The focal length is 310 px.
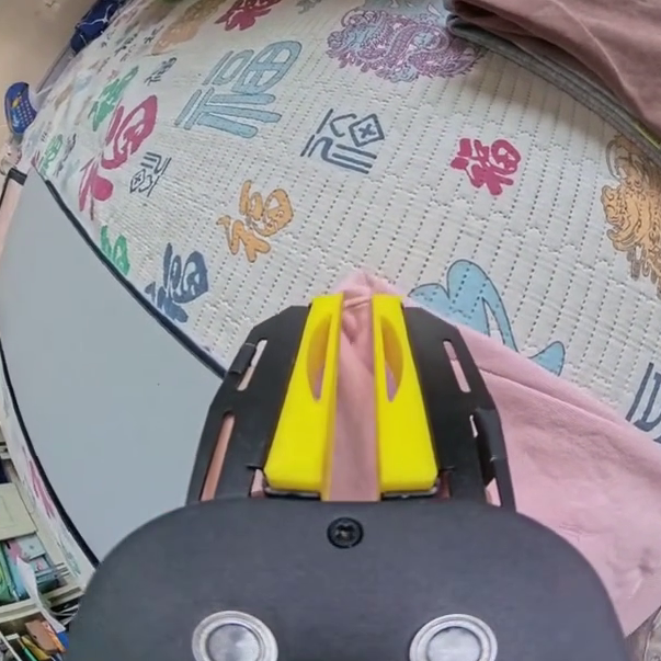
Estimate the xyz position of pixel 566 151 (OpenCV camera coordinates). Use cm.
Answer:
(19.3, -14.2, 17.6)

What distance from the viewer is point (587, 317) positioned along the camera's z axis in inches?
6.95

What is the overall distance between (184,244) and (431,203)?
0.240 meters

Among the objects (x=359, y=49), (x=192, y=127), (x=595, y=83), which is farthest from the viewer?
(x=192, y=127)

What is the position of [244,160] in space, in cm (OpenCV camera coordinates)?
(-8.9, -16.7, 27.1)

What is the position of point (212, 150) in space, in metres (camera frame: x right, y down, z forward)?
(-0.136, -0.195, 0.291)

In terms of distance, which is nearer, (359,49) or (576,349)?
(576,349)

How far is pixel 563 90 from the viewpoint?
16.8 cm

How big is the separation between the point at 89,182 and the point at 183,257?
1.143 feet

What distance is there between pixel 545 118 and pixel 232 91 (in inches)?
13.70

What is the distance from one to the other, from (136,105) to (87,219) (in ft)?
0.716

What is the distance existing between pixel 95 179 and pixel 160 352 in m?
0.367

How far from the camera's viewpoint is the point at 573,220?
17.8 centimetres

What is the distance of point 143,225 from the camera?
1.047 feet

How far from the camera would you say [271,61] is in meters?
0.278

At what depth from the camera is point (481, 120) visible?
0.648 feet

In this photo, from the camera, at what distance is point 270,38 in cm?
28.7

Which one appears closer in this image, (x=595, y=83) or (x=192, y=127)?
(x=595, y=83)

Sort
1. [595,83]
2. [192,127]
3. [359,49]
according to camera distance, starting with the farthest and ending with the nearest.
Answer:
[192,127], [359,49], [595,83]

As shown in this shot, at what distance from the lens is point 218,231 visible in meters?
0.272

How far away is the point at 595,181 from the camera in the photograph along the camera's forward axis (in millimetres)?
169

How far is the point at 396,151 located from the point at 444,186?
2.03 inches

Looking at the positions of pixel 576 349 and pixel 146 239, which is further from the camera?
pixel 146 239
